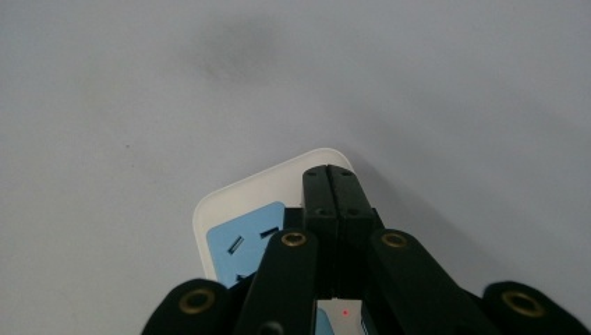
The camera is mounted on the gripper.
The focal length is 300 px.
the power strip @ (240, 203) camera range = 12.4 centimetres
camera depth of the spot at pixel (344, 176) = 9.3 centimetres
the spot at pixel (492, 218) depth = 13.5 centimetres
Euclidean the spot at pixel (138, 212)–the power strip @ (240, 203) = 7.1 centimetres
